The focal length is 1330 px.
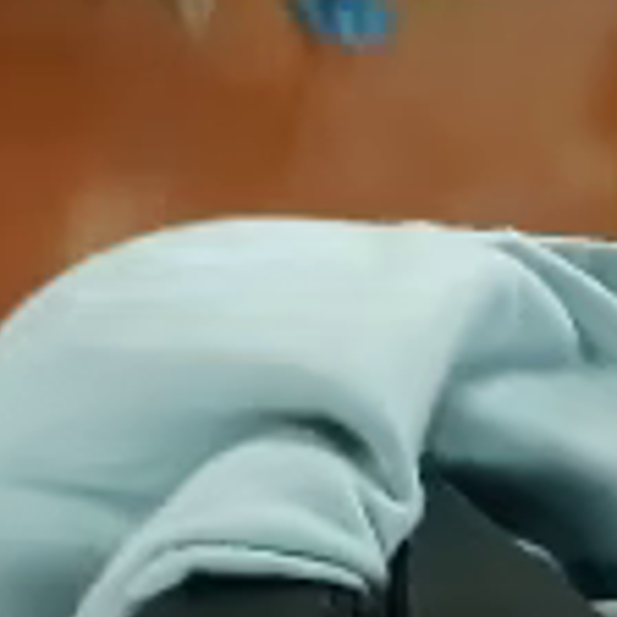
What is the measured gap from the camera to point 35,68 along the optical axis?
3.709 feet

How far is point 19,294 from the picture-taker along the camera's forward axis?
3.044 feet

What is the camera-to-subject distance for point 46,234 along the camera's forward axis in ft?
3.21

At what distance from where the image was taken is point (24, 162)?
1.04 meters
